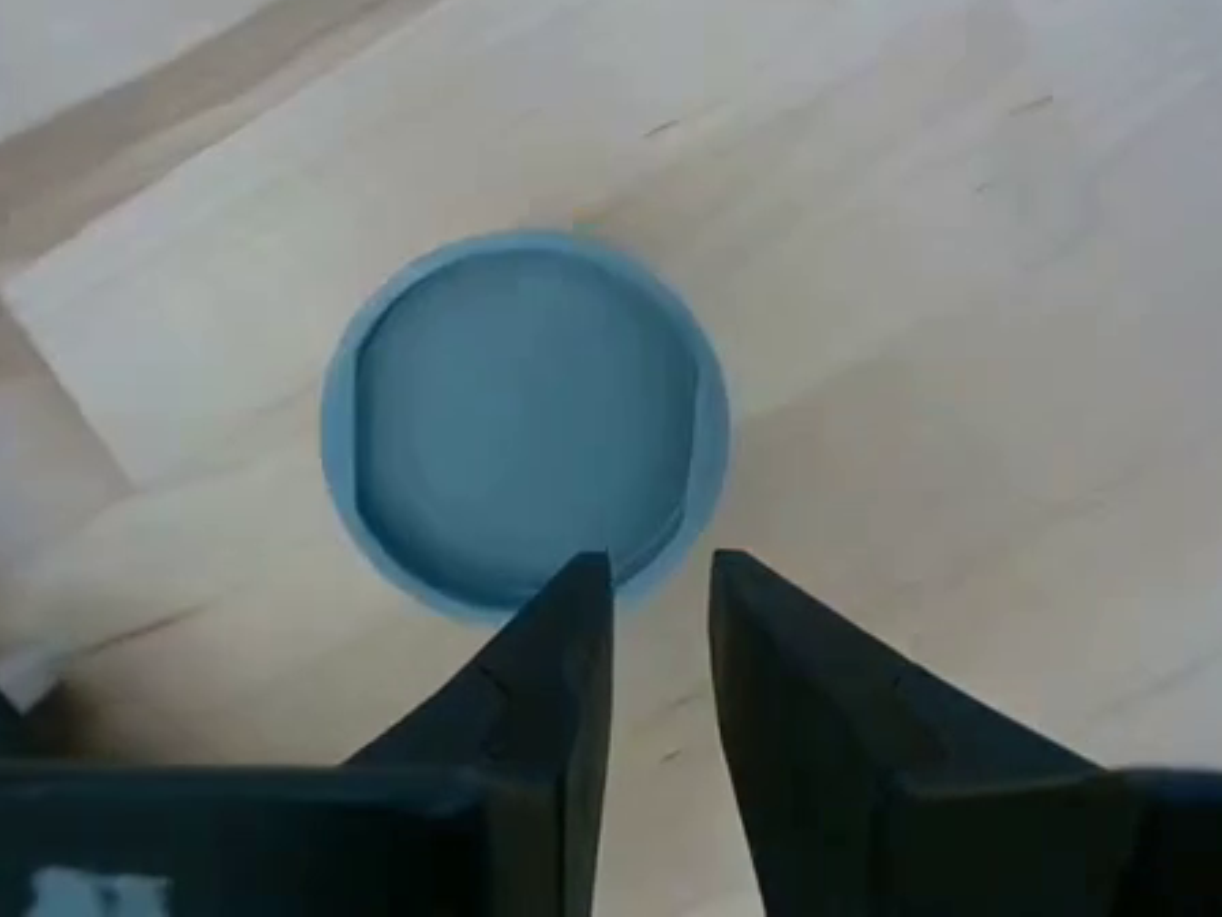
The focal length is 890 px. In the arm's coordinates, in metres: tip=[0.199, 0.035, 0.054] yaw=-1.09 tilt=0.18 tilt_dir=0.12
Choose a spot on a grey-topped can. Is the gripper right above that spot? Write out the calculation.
Grey-topped can: at (525, 427)
Where the gripper would land: (616, 503)
Gap right in the picture ≈ -0.015 m
Gap up in the picture ≈ 0.014 m
Picture right, in the arm's axes = (cos(yaw), sin(yaw)) = (cos(-1.09), sin(-1.09)) = (0.462, -0.887)
Picture up, in the arm's axes = (-sin(yaw), cos(yaw)) = (0.887, 0.462)
Move = gap right × picture right + gap up × picture up = -0.015 × (0.462, -0.887) + 0.014 × (0.887, 0.462) = (0.005, 0.020) m
New position = tip + move = (0.199, 0.035) + (0.005, 0.020) = (0.204, 0.055) m
Length of the move = √(0.005² + 0.020²) = 0.021 m
Lined up (within 0.02 m)? 0.021 ≥ 0.02, so no
